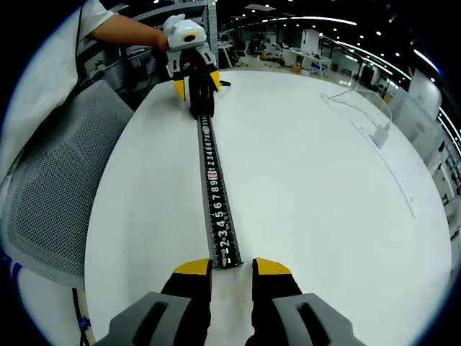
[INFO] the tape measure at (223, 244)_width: 2.6 cm.
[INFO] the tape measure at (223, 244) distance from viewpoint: 13.0 cm.
